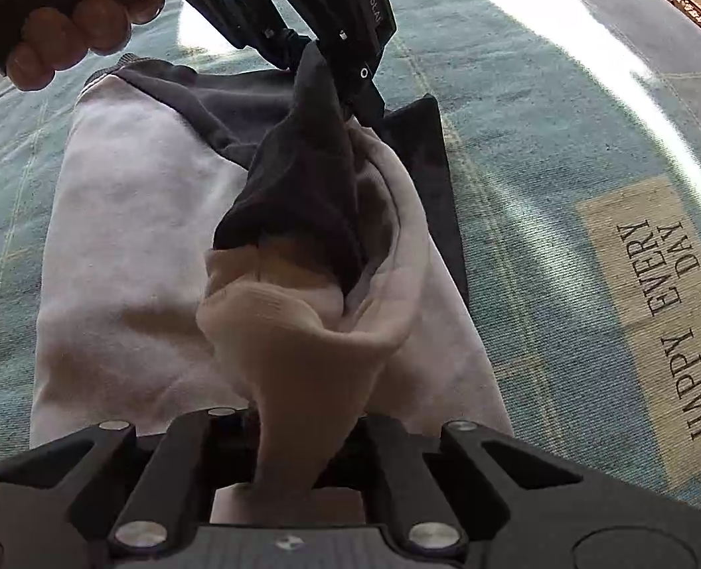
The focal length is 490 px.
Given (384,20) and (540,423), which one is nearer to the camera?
(384,20)

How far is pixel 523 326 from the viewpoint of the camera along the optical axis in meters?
0.22

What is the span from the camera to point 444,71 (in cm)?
31.0

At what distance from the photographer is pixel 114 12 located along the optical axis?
0.415 ft

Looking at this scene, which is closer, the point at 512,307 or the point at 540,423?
the point at 540,423

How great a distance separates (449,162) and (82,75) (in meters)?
0.34

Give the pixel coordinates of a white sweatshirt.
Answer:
[120, 233]

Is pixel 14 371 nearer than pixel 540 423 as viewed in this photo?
No

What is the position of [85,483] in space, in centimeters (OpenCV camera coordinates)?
(-3.7, 2.9, 5.9)

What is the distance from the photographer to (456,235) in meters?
0.24

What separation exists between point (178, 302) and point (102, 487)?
13.5 centimetres

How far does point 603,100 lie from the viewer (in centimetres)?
28.3

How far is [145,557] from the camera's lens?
5.0cm

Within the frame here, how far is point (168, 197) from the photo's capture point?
0.746ft

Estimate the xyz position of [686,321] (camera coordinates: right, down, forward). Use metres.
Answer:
(0.172, 0.019, 0.209)

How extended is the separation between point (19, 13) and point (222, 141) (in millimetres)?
146

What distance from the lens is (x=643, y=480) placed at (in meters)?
0.18

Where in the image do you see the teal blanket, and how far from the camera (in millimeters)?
(571, 120), 276 millimeters

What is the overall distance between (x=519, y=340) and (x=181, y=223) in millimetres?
165
